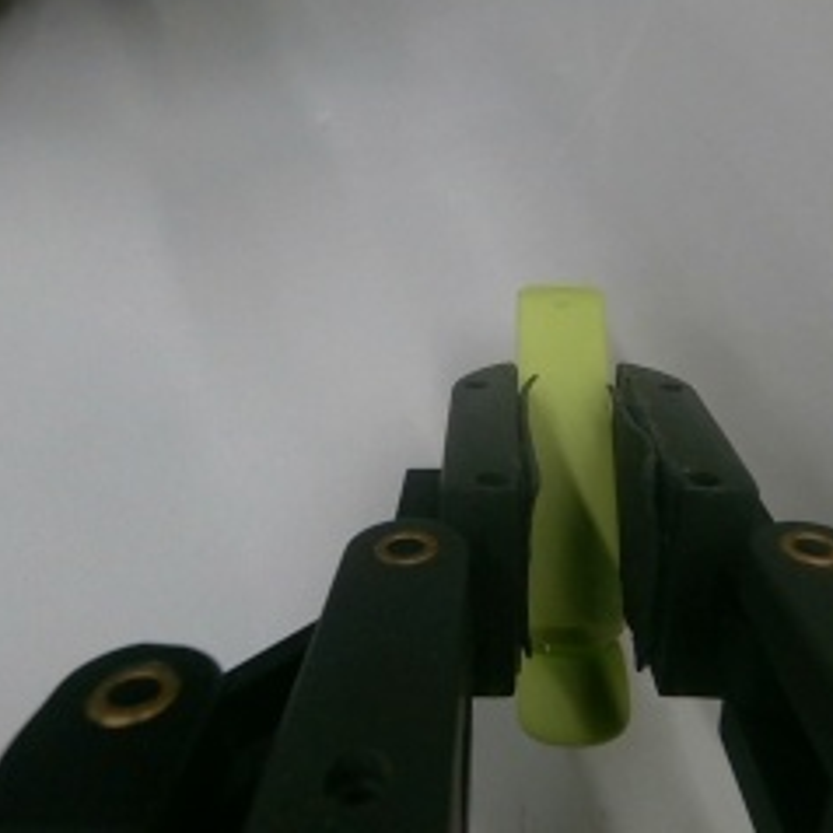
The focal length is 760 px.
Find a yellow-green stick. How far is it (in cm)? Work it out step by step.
Location: (568, 502)
Edges: (572, 288), (572, 743)
Apparent span = 743 − 288 = 455 px
True span ≈ 6.2 cm
Depth = focal length × true span ÷ apparent span = 760 × 6.2 ÷ 455 = 10.4 cm
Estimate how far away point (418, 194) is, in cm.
15.8
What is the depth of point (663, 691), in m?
0.081
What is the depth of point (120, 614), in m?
0.117
